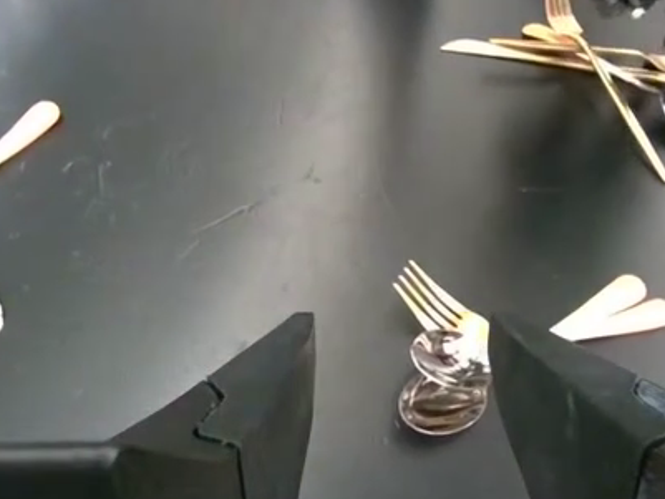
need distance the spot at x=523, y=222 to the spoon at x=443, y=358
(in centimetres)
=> Roughly 13 centimetres
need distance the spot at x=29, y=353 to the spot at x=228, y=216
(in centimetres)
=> Roughly 13 centimetres
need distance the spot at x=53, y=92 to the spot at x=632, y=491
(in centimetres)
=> Roughly 42 centimetres
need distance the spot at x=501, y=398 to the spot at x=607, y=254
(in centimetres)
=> Roughly 27 centimetres
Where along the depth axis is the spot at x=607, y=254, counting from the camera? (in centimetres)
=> Roughly 33 centimetres
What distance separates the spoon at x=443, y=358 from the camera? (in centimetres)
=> Roughly 25 centimetres
